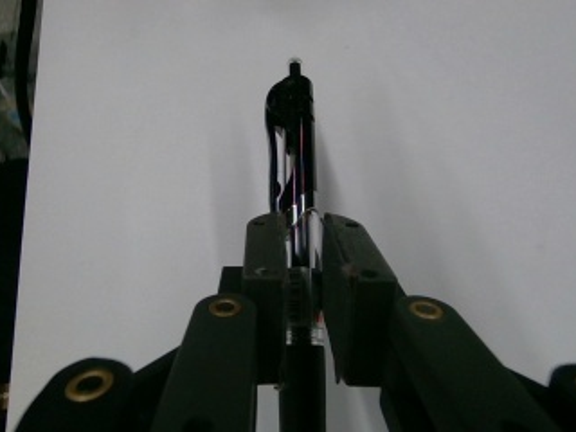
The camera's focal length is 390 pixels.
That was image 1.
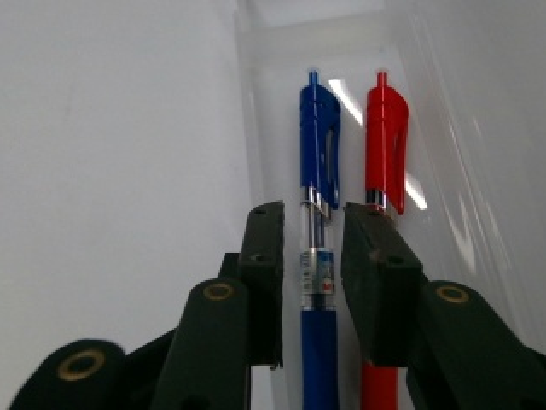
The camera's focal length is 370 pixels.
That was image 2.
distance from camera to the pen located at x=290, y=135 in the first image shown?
I'd say 10.4 cm.
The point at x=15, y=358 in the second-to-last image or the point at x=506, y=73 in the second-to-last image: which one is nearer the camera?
That's the point at x=15, y=358 in the second-to-last image.
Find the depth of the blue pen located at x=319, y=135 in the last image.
14.0 cm or so.
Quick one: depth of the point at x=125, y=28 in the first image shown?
The camera is 21.0 cm from the point at x=125, y=28 in the first image shown.
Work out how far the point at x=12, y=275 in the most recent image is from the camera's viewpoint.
I'd estimate 14.7 cm.
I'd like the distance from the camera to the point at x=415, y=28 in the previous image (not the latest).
Looks like 21.0 cm.
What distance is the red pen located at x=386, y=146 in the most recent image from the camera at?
Estimated at 13.7 cm.
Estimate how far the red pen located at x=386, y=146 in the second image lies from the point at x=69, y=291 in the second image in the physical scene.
Somewhere around 13.3 cm.
